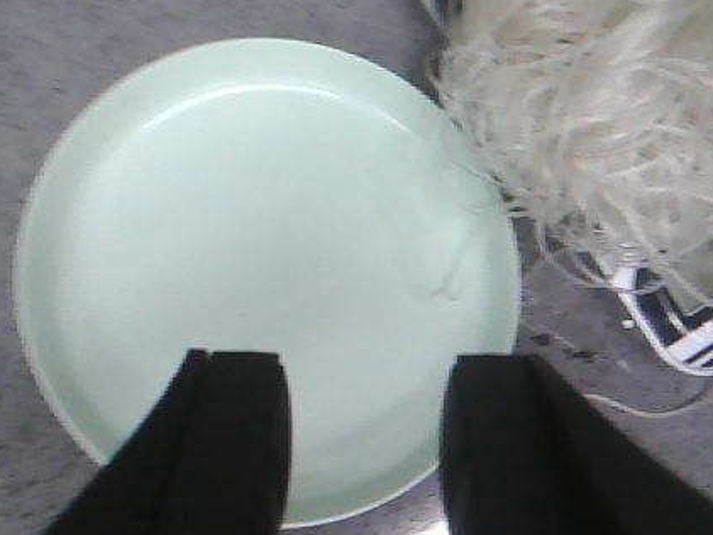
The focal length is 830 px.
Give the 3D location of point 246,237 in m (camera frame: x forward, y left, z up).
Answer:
(0.330, 0.044, 0.012)

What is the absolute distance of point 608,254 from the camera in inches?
12.18

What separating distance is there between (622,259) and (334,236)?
0.111 meters

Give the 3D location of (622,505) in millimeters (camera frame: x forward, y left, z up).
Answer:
(77, -24, -21)

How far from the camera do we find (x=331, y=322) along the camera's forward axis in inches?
12.82

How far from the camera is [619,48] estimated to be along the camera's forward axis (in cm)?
25.3

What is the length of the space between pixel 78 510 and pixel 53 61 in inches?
11.80

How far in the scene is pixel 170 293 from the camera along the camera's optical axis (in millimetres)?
325

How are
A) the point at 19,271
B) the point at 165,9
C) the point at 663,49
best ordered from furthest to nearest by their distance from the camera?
the point at 165,9, the point at 19,271, the point at 663,49

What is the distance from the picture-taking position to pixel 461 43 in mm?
298

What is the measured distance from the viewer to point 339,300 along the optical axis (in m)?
0.328

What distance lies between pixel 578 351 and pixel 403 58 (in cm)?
14.2

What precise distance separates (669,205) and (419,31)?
5.42 inches

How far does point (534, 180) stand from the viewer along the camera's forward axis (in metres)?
0.282

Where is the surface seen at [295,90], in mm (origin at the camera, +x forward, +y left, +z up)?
(337, 25, 73)

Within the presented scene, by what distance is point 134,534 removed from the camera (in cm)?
7.8

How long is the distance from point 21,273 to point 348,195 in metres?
0.126

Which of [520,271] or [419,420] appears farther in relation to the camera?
[520,271]

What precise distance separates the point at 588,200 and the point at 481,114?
0.047 m

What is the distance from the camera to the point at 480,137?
0.287 meters

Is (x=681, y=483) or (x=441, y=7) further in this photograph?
(x=441, y=7)

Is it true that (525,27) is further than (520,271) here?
No

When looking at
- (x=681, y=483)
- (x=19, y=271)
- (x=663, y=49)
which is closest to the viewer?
(x=681, y=483)
